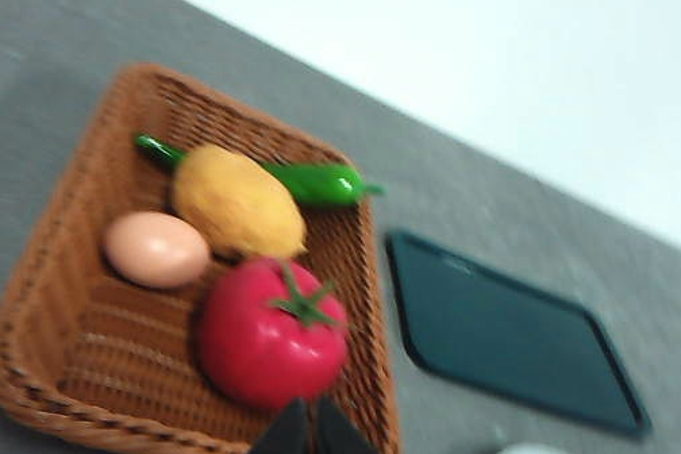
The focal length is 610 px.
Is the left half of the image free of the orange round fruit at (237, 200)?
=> No.
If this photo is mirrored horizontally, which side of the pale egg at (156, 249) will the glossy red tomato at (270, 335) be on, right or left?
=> Left.
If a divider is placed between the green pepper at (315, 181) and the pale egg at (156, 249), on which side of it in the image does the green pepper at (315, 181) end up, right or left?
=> Right.
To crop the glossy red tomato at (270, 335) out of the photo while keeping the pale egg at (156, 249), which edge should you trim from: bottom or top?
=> Bottom.
